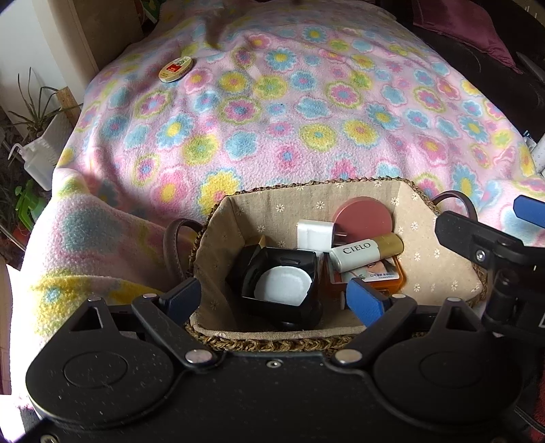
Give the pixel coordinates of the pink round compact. column 362, row 216
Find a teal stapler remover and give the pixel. teal stapler remover not found
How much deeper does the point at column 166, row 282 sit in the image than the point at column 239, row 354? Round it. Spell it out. thirteen centimetres
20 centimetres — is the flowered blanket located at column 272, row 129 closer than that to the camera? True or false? false
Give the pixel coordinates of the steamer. steamer not visible
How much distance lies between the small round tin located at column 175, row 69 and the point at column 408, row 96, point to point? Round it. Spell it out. forty-four centimetres
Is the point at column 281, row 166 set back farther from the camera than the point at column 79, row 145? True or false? false
